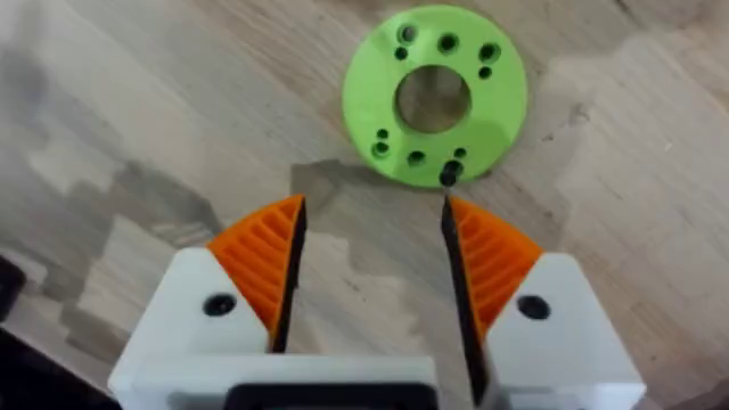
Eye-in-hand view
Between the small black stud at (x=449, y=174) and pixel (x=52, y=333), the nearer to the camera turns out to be the small black stud at (x=449, y=174).
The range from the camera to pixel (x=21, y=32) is 0.23 m.
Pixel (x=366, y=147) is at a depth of 0.22 m.
